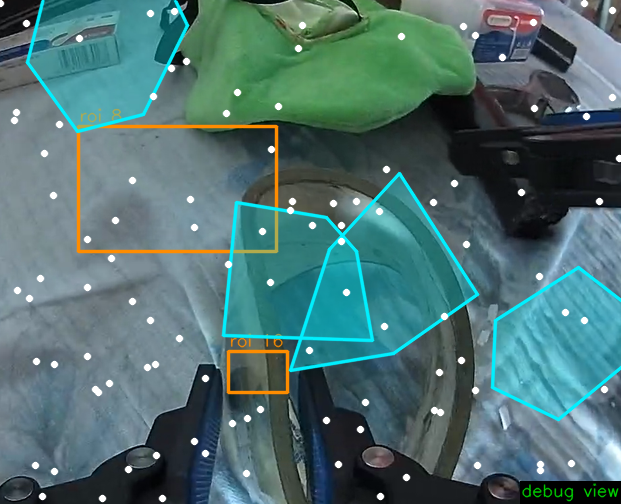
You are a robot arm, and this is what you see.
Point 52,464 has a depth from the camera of 10.5 centimeters.
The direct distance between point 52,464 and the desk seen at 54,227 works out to 9.8 centimeters.
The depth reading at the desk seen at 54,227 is 15.3 centimeters.
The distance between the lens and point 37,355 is 12.4 centimeters.
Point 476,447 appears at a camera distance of 13.3 centimeters.
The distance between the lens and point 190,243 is 15.9 centimeters.
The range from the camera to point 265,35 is 18.3 centimeters.
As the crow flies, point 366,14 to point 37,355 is 23.5 centimeters.
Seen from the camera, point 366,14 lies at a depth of 21.0 centimeters.
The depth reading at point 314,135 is 20.3 centimeters.
